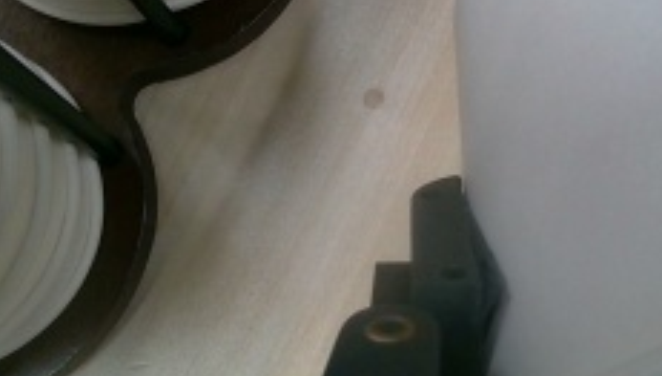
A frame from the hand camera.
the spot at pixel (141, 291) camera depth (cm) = 18.2
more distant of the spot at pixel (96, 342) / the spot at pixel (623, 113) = spot at pixel (96, 342)
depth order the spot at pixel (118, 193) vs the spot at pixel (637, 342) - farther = spot at pixel (118, 193)
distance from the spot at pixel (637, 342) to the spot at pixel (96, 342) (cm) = 15.0
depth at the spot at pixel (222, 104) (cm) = 19.0
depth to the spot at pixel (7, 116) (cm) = 13.2
